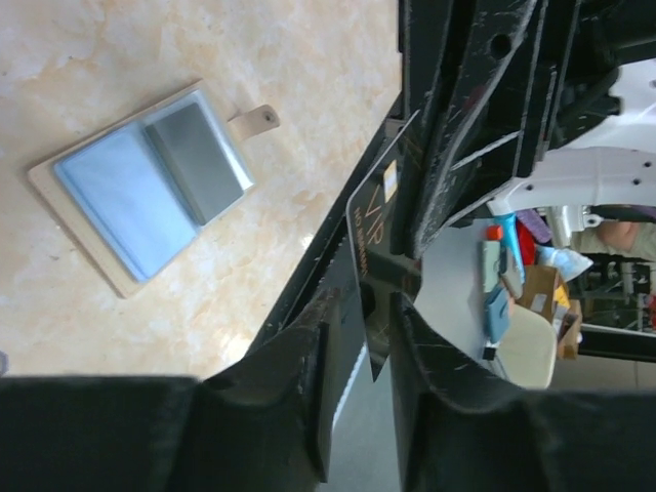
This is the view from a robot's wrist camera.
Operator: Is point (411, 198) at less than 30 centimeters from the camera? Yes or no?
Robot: Yes.
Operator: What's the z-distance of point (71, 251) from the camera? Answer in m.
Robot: 0.300 meters.
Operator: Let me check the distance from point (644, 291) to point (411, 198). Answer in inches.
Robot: 250.3 inches.
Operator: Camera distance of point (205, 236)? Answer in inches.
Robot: 15.0 inches.
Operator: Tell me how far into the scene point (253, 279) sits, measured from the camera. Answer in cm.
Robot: 42.2 centimeters.
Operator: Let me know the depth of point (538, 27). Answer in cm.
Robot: 16.2 centimeters.
